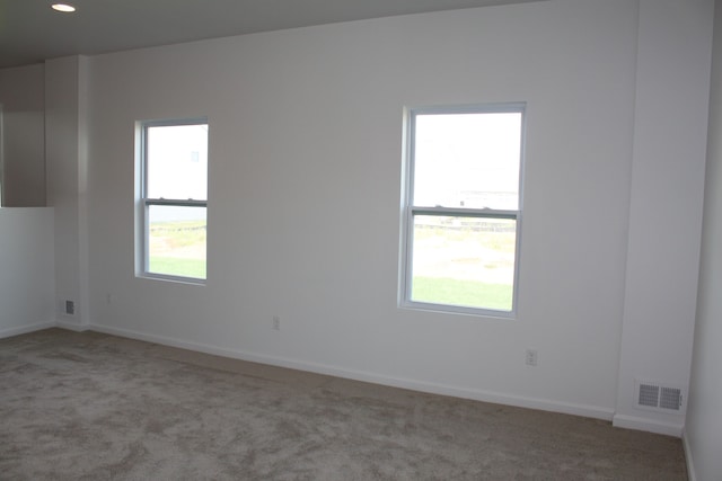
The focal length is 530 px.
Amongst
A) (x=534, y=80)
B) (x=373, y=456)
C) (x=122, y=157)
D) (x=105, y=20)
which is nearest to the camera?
(x=373, y=456)

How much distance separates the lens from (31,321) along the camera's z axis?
5.59 m

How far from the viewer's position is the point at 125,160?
17.6 ft

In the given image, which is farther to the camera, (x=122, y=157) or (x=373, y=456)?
(x=122, y=157)

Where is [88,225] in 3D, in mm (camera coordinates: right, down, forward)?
(-2888, -155, 5645)

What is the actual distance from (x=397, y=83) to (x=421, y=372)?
2215 millimetres

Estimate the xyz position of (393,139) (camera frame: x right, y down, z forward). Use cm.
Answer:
(25, -78, 409)

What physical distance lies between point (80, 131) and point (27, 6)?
5.78 ft

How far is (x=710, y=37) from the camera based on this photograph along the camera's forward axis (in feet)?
10.1

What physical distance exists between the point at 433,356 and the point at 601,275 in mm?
1334

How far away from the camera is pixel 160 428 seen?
3.29 meters

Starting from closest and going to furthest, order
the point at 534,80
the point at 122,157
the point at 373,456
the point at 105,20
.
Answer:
the point at 373,456 < the point at 534,80 < the point at 105,20 < the point at 122,157

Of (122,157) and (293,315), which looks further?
(122,157)

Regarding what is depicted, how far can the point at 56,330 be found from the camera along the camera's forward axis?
5.66 metres

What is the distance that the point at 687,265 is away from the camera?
3.23m

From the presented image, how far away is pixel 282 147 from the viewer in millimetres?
4531

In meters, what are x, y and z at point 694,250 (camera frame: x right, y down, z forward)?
(2.01, 0.06, 3.21)

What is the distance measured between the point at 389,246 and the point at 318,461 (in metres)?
1.75

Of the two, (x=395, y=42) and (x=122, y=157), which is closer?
(x=395, y=42)

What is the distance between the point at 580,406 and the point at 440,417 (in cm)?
96

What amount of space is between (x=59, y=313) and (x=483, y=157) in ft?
15.8

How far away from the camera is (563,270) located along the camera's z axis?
11.9ft

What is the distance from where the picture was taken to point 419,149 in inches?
164
